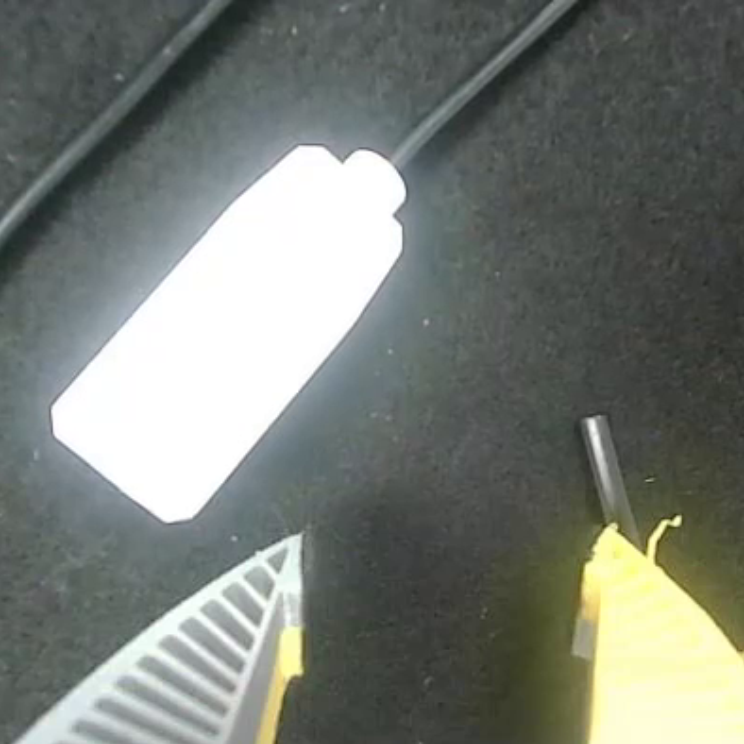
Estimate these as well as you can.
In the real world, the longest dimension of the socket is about 6 cm.
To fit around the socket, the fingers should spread 2 cm.
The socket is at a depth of 10 cm.
